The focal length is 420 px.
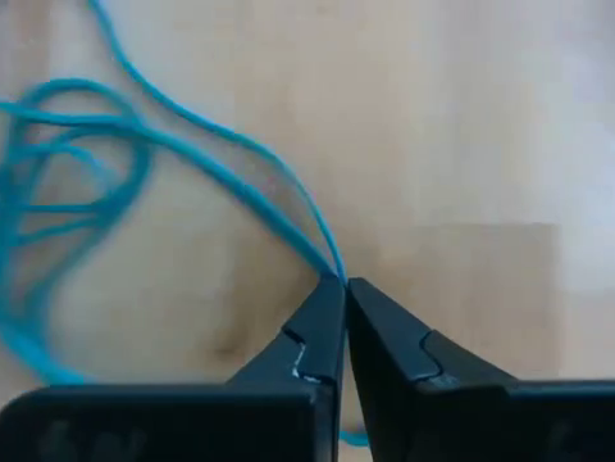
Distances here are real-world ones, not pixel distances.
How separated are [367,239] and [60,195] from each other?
77 mm

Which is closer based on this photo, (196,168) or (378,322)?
(378,322)

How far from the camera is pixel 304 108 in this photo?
0.352ft

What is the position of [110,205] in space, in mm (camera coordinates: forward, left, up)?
(103, 49, 6)

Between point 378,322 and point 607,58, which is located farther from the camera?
point 607,58

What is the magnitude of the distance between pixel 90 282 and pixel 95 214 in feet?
0.055

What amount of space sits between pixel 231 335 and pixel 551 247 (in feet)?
0.292

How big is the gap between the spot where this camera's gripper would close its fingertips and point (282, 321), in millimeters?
19

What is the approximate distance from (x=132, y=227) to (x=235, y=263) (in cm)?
2.7

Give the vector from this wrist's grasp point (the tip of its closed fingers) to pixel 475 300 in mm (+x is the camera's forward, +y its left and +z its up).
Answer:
(1, -33, 0)

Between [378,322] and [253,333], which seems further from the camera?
[253,333]

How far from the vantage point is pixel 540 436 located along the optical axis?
0.115 ft

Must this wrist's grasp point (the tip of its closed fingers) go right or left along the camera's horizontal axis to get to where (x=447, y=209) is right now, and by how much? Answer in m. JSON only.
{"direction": "right", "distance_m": 0.025}

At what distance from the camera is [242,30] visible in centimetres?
10.6

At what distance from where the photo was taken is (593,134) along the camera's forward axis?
114 mm

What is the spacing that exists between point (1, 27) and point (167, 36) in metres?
0.039

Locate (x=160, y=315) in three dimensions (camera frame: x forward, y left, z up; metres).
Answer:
(0.104, 0.036, -0.021)

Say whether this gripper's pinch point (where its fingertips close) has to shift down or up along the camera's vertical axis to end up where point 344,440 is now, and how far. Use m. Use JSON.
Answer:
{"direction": "down", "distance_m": 0.035}

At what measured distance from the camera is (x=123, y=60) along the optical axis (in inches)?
4.07

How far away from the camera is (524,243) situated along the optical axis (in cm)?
11.2

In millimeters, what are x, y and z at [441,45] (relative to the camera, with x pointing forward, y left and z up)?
(111, -36, 50)

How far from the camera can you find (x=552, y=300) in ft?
0.368

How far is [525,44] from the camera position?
11.2 cm

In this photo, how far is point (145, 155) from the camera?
10.4 cm

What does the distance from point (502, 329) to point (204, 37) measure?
10.9cm
